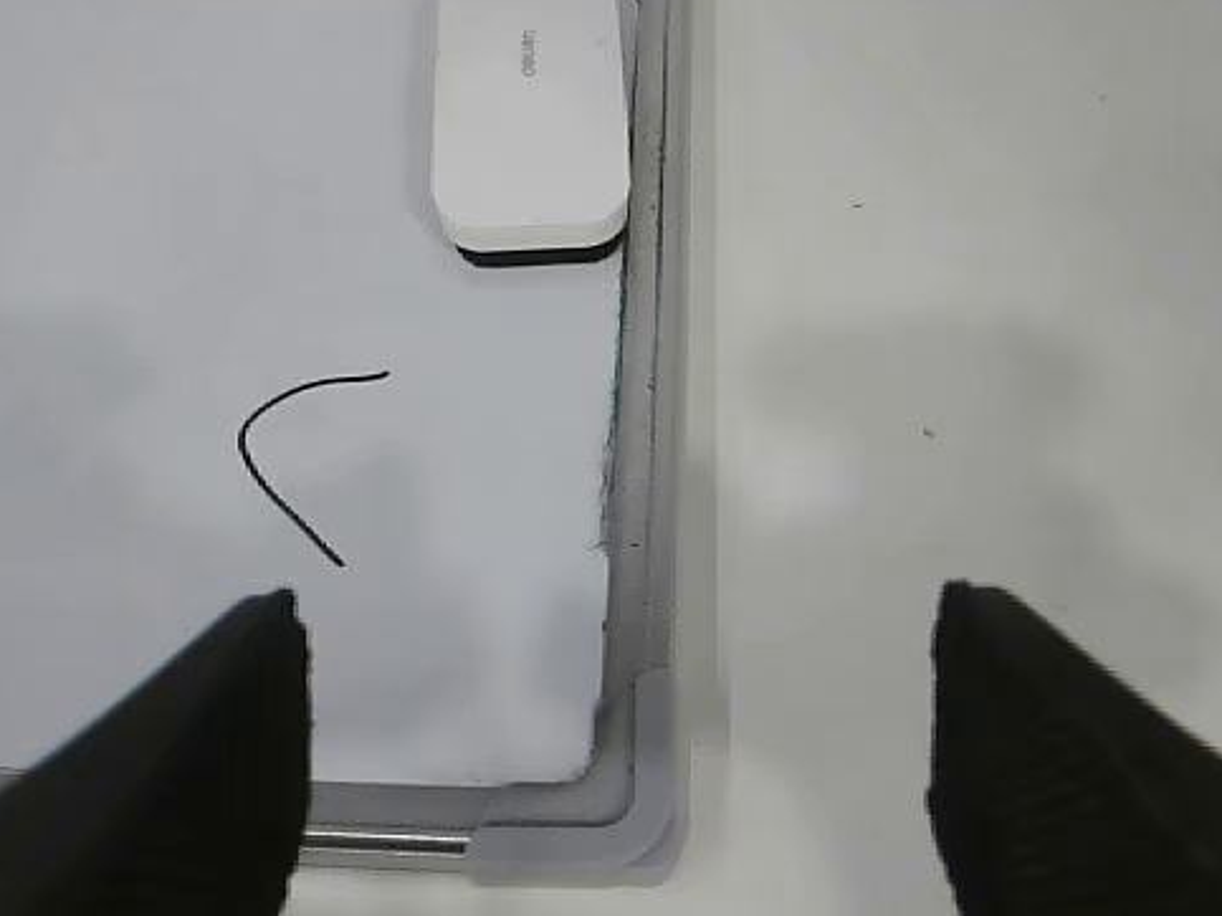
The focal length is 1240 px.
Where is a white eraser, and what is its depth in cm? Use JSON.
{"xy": [530, 125], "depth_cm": 39.0}
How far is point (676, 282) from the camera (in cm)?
40.0
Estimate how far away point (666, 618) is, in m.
0.33
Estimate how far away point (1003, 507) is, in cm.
35.7
